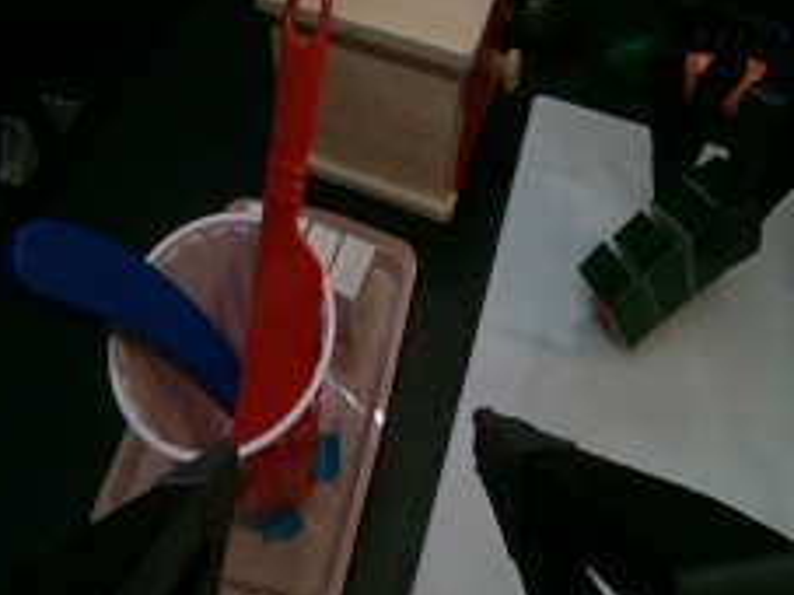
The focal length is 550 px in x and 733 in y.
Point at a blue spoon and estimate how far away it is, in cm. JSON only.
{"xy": [71, 264], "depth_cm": 20.9}
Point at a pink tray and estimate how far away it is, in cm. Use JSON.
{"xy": [292, 589], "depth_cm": 30.1}
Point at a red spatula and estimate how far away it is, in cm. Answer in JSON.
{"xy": [278, 358], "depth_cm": 26.2}
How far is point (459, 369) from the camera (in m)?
0.361
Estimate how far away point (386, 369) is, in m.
0.350
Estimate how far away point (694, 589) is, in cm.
7.2
